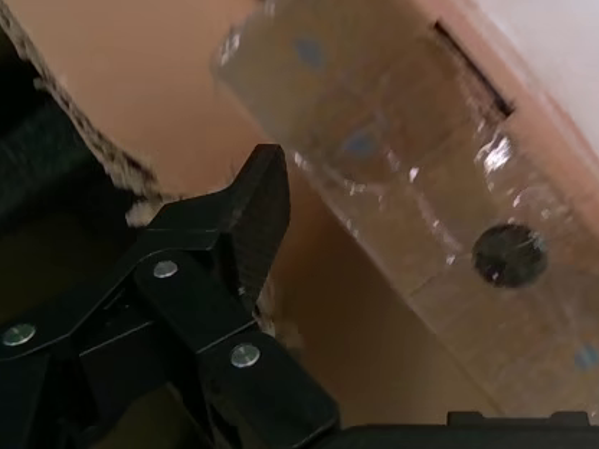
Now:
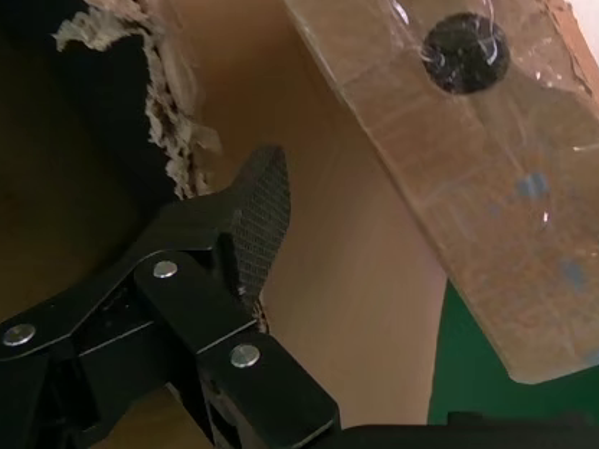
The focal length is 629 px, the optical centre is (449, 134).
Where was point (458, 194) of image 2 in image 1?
[522, 374]
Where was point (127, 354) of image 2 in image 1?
on the gripper
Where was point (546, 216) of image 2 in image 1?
out of view
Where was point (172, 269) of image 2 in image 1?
on the gripper
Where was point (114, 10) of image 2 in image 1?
hidden
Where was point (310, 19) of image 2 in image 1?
[373, 245]
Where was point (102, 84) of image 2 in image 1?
hidden
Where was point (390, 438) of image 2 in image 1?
on the gripper
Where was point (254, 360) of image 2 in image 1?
on the gripper
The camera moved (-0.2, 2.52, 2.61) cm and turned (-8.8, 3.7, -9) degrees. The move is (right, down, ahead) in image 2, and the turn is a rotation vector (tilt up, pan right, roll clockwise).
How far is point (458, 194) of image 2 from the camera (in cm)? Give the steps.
Same point in image 1: (522, 374)
Lens distortion: small
Without the rotation = (522, 374) rotated by (8.8, -3.7, 9) degrees = (450, 273)
Disparity in y = 273 − 194 = 79 px
Pixels from centre = 273 − 134 = 139 px
Depth = (focal length × move down − pixels from centre × move ahead) ÷ disparity = (629 × 2.52 − 139 × 2.61) ÷ 79 = (1585.08 − 362.79) ÷ 79 = 1222.29 ÷ 79 = 15.5 cm
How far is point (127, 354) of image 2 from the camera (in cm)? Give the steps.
Same point in image 1: it moves with the camera, so can't triangulate
Depth by eye ≈ 9.9 cm
